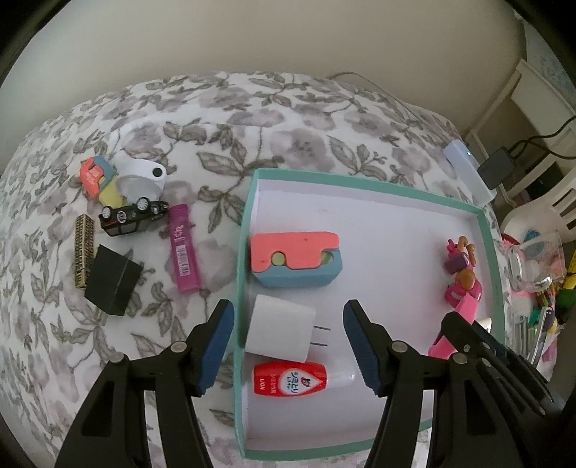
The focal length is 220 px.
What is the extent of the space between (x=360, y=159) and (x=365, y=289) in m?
0.151

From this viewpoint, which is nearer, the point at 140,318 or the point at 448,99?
the point at 140,318

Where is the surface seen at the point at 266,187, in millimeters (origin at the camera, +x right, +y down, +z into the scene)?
(-18, -55, 196)

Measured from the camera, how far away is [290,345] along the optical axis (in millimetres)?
135

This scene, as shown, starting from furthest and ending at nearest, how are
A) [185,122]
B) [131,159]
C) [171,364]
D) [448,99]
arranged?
[448,99] > [185,122] > [131,159] > [171,364]

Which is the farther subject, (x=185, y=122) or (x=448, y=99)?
(x=448, y=99)

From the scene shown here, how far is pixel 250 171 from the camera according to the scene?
0.213 meters

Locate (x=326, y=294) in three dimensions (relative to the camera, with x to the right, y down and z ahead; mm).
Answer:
(32, 38, 176)

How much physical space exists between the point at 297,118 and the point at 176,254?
21.5cm

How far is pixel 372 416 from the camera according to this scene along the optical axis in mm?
141

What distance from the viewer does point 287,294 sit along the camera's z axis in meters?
0.172

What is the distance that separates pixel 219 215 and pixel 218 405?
16.4cm

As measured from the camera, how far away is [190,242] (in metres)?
0.175

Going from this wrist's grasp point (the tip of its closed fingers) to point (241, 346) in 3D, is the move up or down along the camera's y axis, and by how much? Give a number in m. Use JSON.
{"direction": "down", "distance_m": 0.031}

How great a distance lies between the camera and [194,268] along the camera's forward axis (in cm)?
16.8

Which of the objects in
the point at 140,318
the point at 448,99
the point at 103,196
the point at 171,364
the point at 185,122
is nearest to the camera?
the point at 171,364

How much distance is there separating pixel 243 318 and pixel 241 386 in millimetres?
49

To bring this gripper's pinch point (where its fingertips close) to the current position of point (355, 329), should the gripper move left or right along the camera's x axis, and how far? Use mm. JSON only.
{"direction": "right", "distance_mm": 33}

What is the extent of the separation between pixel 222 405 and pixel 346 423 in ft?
0.339

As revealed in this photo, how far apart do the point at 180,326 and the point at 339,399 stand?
0.143 m

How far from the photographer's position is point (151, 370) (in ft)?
0.202

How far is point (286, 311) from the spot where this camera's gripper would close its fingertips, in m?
0.014

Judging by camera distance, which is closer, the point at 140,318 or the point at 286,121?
the point at 140,318

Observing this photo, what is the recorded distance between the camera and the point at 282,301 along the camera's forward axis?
0.146 metres

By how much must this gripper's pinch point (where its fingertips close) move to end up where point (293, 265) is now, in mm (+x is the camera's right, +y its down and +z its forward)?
(5, -22, 31)

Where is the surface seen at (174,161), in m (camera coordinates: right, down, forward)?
(-0.125, -0.096, 0.210)

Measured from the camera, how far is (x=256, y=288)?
17.1cm
